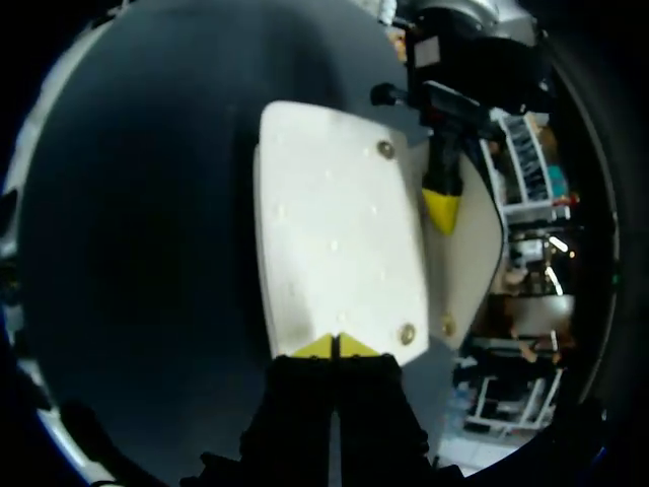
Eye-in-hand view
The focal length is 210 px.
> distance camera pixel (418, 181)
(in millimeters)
Looks like 174 mm.
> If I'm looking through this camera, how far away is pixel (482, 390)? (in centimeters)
About 249.9 cm from the camera.
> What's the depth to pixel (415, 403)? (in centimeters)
Estimated at 31.8 cm.
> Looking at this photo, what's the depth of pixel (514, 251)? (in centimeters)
293.3 cm, roughly.
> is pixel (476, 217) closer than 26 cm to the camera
yes
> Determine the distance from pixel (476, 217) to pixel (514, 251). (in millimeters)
It's about 4224 mm.
